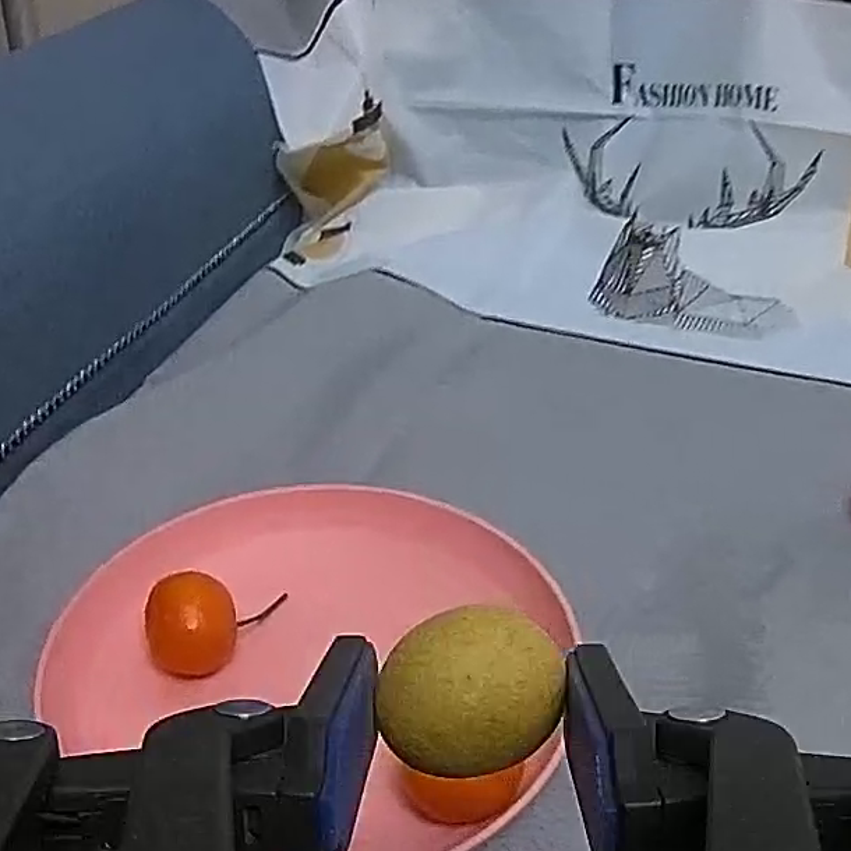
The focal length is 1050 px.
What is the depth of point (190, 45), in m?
0.63
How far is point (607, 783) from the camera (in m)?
0.10
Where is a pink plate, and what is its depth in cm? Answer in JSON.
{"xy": [362, 560], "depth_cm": 43.5}
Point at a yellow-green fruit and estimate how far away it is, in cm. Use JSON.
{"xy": [470, 685], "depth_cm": 12.9}
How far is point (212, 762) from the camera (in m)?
0.09
